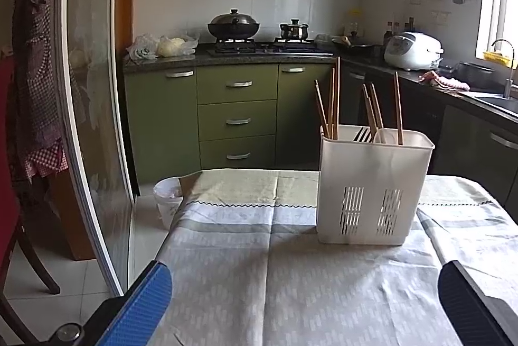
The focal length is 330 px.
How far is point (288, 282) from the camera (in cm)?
38.7
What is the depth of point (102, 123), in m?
1.091
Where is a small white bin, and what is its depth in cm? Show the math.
Pixel: (369, 184)
Endpoints: (319, 182), (421, 189)
Size in pixels = sqrt((421 - 319)^2 + (189 - 182)^2) = 102 px
Actual size ≈ 13.7 cm
Distance = focal length * actual size / size in pixels = 330 * 13.7 / 102 = 44.3 cm
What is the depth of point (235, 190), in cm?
58.2
